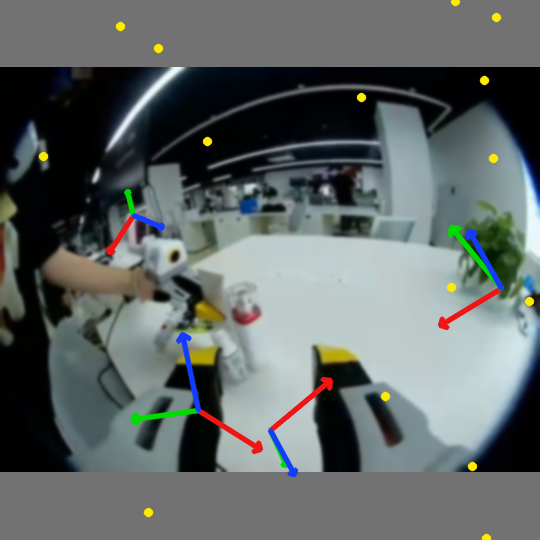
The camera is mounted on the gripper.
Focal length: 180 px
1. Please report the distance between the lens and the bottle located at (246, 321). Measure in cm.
24.9 cm
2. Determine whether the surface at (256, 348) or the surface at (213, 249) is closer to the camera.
the surface at (256, 348)
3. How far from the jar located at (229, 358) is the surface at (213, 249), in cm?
375.4 cm
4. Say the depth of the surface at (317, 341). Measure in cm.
34.7 cm
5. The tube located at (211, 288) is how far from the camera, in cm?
27.3 cm
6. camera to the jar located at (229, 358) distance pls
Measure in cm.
24.0 cm
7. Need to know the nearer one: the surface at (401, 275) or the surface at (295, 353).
the surface at (295, 353)
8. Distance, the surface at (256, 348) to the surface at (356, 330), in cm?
23.1 cm
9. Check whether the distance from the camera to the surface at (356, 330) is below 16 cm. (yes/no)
no
